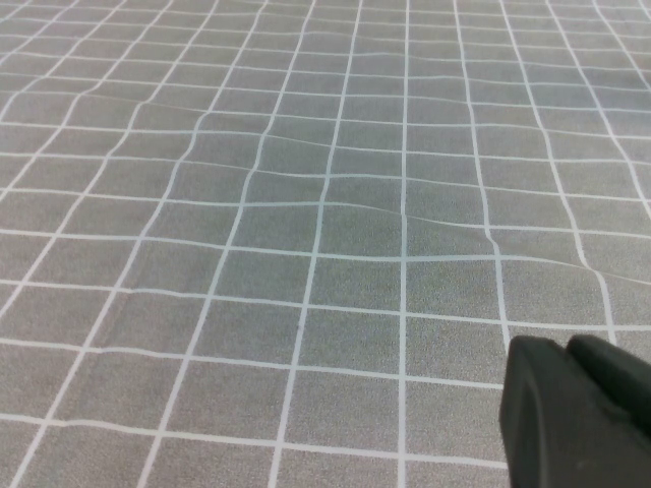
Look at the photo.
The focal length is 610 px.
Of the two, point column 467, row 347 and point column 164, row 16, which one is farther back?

Point column 164, row 16.

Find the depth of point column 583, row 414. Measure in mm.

82 mm.

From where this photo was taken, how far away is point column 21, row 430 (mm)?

261 mm.

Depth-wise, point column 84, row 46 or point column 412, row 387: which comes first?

Point column 412, row 387.

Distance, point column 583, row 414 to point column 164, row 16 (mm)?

607 mm.

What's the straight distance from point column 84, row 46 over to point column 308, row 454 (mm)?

448 mm.

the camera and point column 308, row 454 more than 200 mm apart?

Yes.

